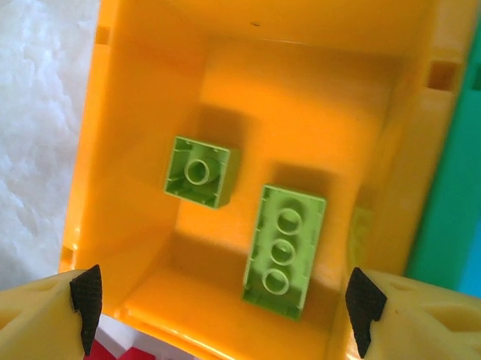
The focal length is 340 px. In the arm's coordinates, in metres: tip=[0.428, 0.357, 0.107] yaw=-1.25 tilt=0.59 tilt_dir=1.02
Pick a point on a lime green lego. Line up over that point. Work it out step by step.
Lime green lego: pixel (290, 216)
Spot straight below the gripper: (284, 230)
Gap right in the picture ≈ 0.002 m
Gap up in the picture ≈ 0.007 m
Picture right, in the arm's axes = (cos(yaw), sin(yaw)) = (cos(-1.25), sin(-1.25)) = (0.315, -0.949)
Picture up, in the arm's axes = (-sin(yaw), cos(yaw)) = (0.949, 0.315)
Move = gap right × picture right + gap up × picture up = 0.002 × (0.315, -0.949) + 0.007 × (0.949, 0.315) = (0.007, 0.000) m
Target = tip + move = (0.428, 0.357) + (0.007, 0.000) = (0.435, 0.357) m
Length of the move = √(0.007² + 0.000²) = 0.007 m
Lined up before moving (within 0.02 m)? 0.007 < 0.02, so yes
